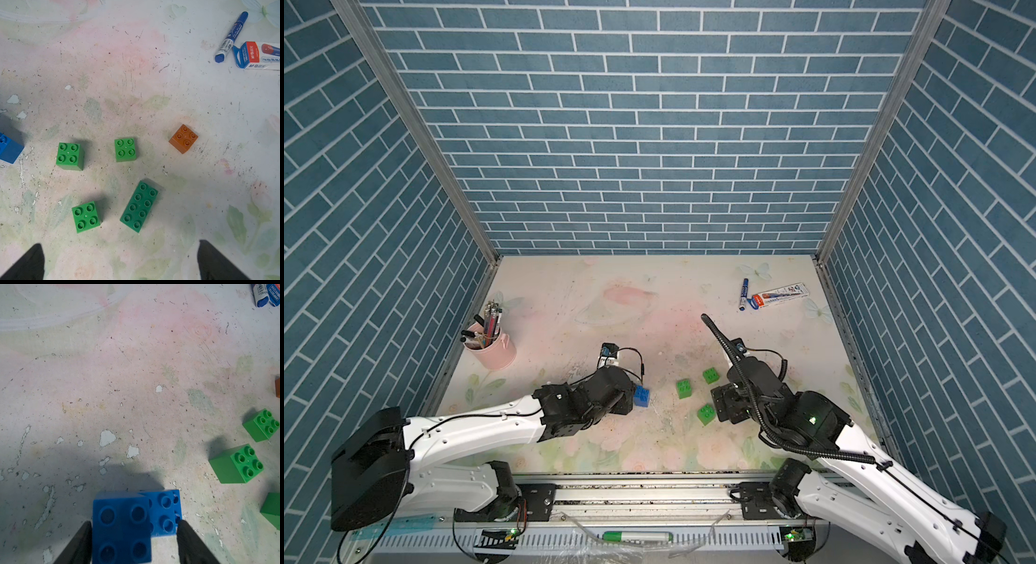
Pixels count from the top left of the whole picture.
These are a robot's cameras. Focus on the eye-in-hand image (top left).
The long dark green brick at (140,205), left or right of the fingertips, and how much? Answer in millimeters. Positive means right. 33
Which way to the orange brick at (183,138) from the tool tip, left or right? right
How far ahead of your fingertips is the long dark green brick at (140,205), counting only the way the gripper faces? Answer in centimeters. 12.8
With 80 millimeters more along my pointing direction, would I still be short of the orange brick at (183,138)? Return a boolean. true
